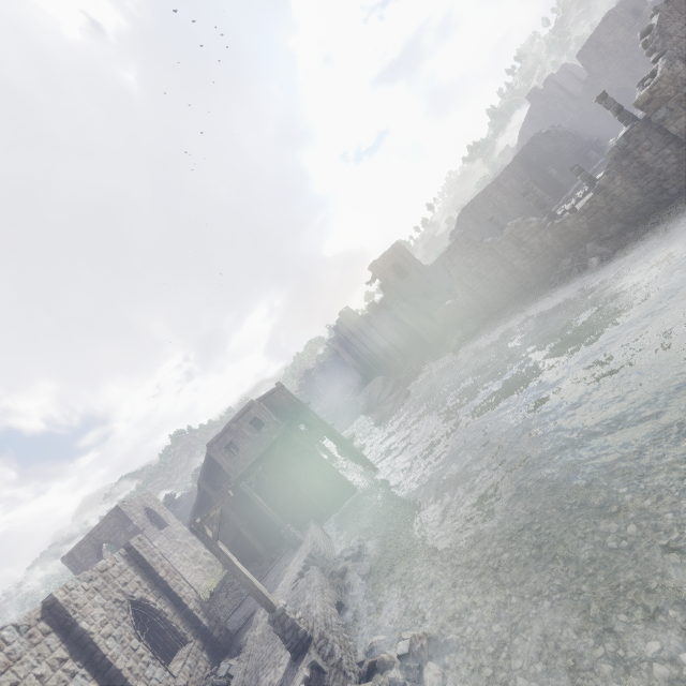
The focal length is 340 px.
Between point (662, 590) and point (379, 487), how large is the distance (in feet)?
58.1

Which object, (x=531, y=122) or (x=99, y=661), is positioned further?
(x=531, y=122)

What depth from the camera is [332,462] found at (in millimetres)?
39906

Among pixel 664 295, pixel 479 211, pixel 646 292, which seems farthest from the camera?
pixel 479 211

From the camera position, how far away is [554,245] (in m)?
22.8

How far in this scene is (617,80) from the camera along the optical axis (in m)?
36.7

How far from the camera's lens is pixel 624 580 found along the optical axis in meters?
6.59

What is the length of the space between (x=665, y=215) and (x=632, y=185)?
2230 millimetres

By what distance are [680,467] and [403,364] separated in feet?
144

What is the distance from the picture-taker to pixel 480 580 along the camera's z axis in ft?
30.7

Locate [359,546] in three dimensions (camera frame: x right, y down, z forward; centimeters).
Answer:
(78, 953, 1609)

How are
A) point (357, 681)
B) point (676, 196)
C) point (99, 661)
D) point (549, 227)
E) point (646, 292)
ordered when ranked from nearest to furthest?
point (357, 681)
point (99, 661)
point (646, 292)
point (676, 196)
point (549, 227)

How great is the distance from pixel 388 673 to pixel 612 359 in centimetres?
1256

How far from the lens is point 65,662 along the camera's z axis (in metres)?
10.1

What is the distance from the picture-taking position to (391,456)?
1035 inches

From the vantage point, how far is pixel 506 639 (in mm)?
7422

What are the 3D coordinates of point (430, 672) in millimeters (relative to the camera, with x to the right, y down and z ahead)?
(1981, 7474, 7777)

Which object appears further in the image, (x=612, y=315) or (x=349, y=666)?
(x=612, y=315)

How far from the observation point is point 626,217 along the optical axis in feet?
61.4

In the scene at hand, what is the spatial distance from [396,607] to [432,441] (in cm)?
1172

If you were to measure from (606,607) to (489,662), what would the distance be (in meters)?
2.72

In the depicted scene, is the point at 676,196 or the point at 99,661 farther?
the point at 676,196

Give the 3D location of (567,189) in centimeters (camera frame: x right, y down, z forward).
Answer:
(2336, -1600, 3569)
